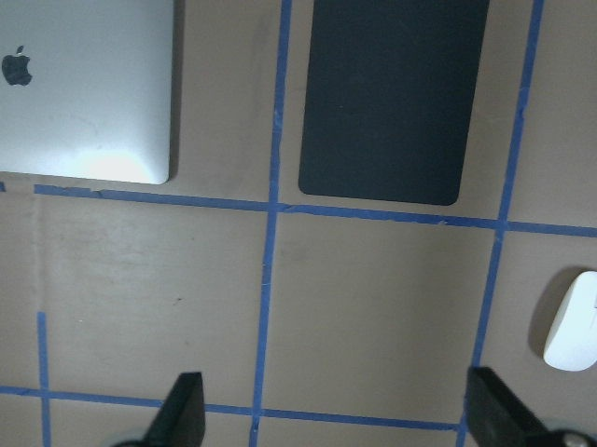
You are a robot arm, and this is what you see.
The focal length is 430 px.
The left/right displacement of the mouse at [571, 345] relative to the tool tip is 27.3 cm to the right.
The approach depth from the fingertips to the mouse at [571, 345] is about 28.7 cm.
